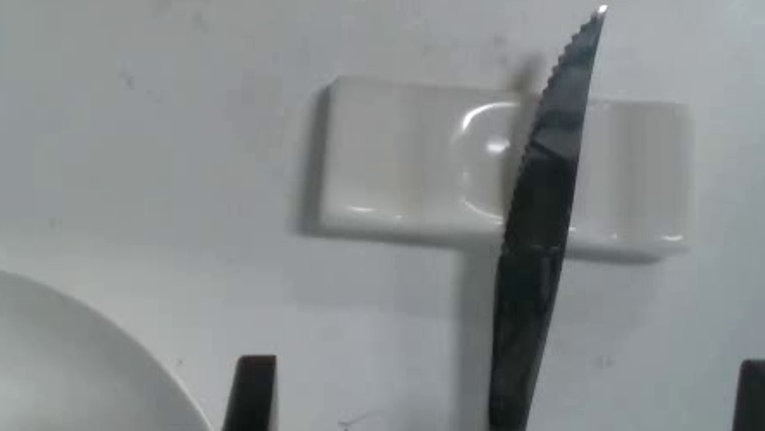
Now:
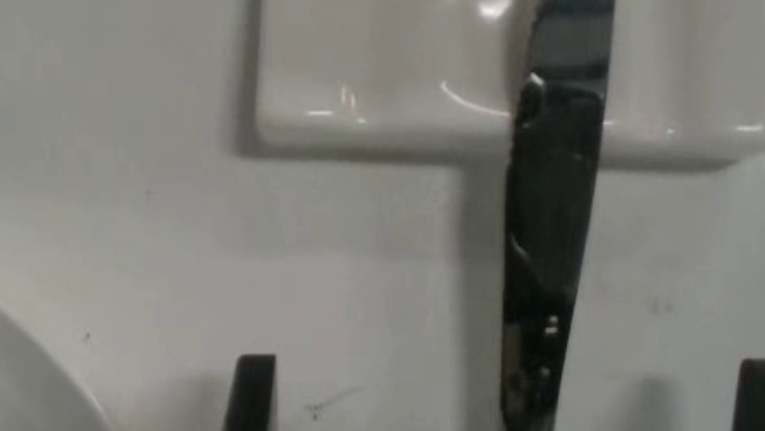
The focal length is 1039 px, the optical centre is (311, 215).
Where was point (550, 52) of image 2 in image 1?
[533, 176]
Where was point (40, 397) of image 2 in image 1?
[154, 405]
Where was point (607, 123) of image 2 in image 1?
[571, 229]
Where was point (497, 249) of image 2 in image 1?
[488, 313]
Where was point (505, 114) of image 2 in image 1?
[500, 218]
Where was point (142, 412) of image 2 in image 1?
[219, 421]
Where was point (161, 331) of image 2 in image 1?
[236, 361]
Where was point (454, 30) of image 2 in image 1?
[463, 154]
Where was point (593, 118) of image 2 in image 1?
[562, 225]
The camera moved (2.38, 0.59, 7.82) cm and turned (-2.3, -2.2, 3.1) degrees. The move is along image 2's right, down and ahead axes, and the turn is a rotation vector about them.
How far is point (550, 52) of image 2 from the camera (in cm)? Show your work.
Match in image 1: (533, 176)
Lens distortion: small
With the camera's turn undone = (533, 176) rotated by (2.3, 2.2, -3.1) degrees = (572, 120)
Parallax in y = 120 − 52 = 68 px
Pixels from centre = 120 − 215 = -95 px
Depth = (focal length × move down − pixels from centre × move ahead) / parallax = (1039 × 0.59 − (-95) × 7.82) / 68 = (613.01 − (-742.9)) / 68 = 1355.91 / 68 = 19.9 cm
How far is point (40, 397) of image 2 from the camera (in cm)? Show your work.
Match in image 1: (154, 405)
Lens distortion: small
With the camera's turn undone = (154, 405) rotated by (2.3, 2.2, -3.1) degrees = (205, 368)
Parallax in x = 205 − 40 = 165 px
Pixels from centre = 205 − 311 = -106 px
Depth = (focal length × move right − pixels from centre × move ahead) / parallax = (1039 × 2.38 − (-106) × 7.82) / 165 = (2472.82 − (-828.92)) / 165 = 3301.74 / 165 = 20.0 cm
